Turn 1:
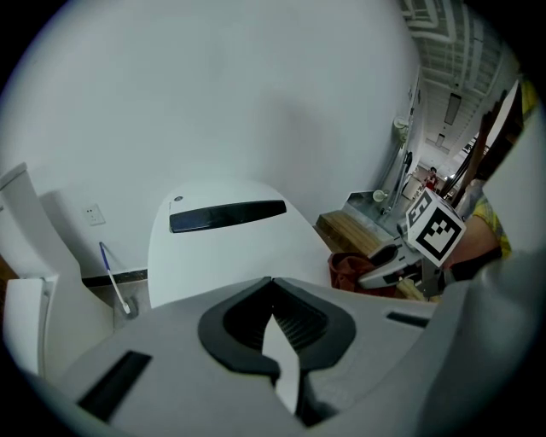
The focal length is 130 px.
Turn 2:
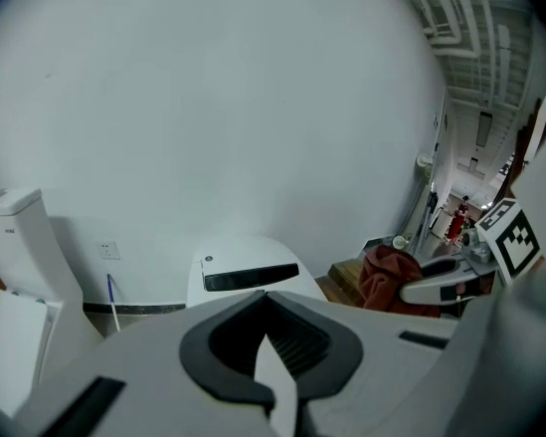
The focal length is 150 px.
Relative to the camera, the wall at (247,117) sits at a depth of four hundred one millimetres.
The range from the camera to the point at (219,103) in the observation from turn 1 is two hundred ninety-three millimetres.
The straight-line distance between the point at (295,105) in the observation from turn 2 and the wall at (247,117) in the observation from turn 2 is one hundred seventy-seven millimetres.
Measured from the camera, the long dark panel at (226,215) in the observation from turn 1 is two hundred seventy-nine millimetres away.
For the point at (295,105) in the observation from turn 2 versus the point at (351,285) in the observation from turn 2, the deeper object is the point at (351,285) in the observation from turn 2.
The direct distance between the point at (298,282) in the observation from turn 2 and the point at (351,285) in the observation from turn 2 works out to seven hundred fifteen millimetres.
